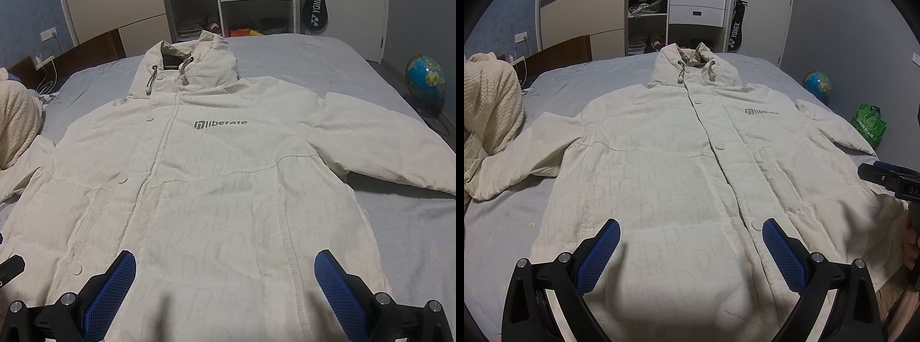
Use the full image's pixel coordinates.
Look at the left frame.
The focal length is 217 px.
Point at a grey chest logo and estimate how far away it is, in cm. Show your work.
Position in the image: (221, 124)
Opposite edges: (193, 125), (240, 120)
Apparent span = √((240 − 193)² + (125 − 120)²) = 47 px
Real span ≈ 7.3 cm
Depth = focal length × real span / apparent span = 217 × 7.3 / 47 = 33.7 cm
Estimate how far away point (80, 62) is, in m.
0.920
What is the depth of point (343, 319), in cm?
7.0
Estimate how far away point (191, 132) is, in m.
0.316
